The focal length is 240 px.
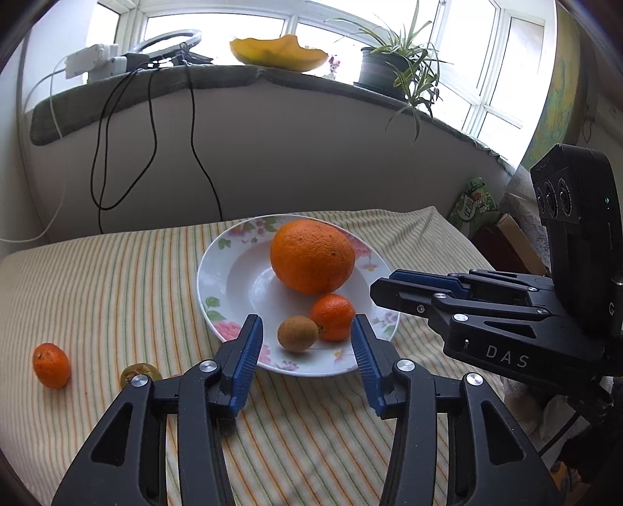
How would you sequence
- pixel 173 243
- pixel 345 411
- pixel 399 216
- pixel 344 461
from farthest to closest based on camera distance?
pixel 399 216, pixel 173 243, pixel 345 411, pixel 344 461

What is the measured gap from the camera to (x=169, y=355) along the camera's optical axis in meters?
0.155

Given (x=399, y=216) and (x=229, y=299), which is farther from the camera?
(x=399, y=216)

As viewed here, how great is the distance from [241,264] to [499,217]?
2.962ft

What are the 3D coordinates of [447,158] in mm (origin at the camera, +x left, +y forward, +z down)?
(-404, 558, -290)

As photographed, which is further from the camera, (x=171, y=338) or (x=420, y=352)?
(x=420, y=352)

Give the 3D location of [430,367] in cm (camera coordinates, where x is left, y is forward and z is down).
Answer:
(-11.6, 18.7, 10.2)

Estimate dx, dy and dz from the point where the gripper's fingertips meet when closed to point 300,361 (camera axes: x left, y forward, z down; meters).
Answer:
(0.004, 0.023, 0.034)

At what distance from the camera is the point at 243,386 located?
0.257ft

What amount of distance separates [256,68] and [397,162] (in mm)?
383

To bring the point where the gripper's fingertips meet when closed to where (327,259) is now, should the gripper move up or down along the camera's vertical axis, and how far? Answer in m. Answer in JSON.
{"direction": "up", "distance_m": 0.035}

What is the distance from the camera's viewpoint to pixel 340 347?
6.85 inches

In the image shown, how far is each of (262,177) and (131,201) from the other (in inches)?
9.68

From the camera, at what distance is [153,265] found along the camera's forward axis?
8.31 inches

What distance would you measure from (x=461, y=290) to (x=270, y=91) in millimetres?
374

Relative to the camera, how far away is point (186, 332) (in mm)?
173

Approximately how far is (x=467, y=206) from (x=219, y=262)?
0.810m

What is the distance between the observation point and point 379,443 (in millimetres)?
133

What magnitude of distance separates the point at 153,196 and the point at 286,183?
9.89 inches

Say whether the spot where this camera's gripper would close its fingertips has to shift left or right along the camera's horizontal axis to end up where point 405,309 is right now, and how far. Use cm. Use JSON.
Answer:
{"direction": "right", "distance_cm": 5.7}

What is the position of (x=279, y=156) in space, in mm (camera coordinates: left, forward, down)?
(50, 402, -185)

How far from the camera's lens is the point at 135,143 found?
265mm

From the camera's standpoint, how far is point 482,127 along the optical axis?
133.9cm

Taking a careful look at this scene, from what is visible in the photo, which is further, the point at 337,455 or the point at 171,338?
the point at 171,338

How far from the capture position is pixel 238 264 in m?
0.217

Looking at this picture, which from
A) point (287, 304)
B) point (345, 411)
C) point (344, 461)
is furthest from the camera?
point (287, 304)

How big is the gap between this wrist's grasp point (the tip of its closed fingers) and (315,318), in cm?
5.4
